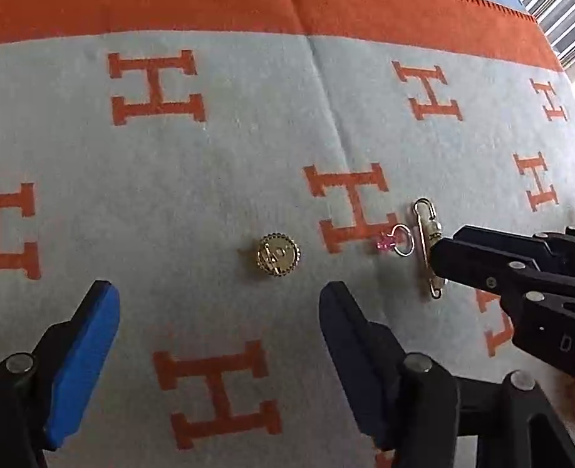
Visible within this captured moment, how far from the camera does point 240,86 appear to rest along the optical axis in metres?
0.188

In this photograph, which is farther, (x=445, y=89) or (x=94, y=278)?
(x=445, y=89)

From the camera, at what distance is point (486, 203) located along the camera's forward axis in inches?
8.89

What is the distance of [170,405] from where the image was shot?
144 millimetres

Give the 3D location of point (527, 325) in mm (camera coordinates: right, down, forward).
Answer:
(77, 31, 103)

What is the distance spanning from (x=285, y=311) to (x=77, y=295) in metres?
0.089

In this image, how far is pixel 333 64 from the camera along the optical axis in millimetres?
212

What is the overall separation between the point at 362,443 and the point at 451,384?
114mm

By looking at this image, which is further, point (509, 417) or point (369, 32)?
point (369, 32)

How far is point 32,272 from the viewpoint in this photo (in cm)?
13.6

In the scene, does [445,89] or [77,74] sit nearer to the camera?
[77,74]

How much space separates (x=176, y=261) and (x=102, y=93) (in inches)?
3.57

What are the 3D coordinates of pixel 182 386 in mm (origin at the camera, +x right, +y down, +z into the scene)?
(-41, 65, 147)

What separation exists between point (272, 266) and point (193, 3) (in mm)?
158

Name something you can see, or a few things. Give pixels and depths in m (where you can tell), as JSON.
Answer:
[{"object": "pin", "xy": [428, 236]}, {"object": "gold brooch", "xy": [277, 254], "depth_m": 0.170}]

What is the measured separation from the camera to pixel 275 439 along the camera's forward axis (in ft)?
0.506

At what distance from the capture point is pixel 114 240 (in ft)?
0.497

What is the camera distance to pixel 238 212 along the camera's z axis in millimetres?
172
